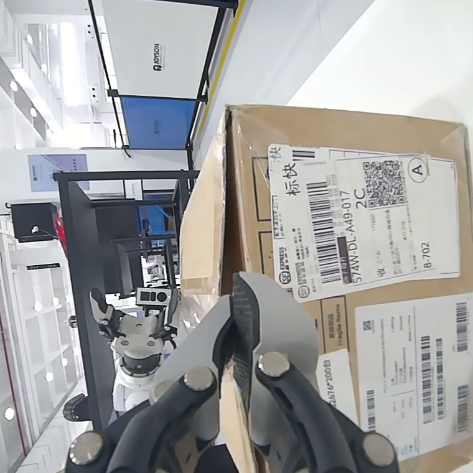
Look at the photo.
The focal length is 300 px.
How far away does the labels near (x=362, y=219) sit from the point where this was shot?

It's about 0.177 m away.

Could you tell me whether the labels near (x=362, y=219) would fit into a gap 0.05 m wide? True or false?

False

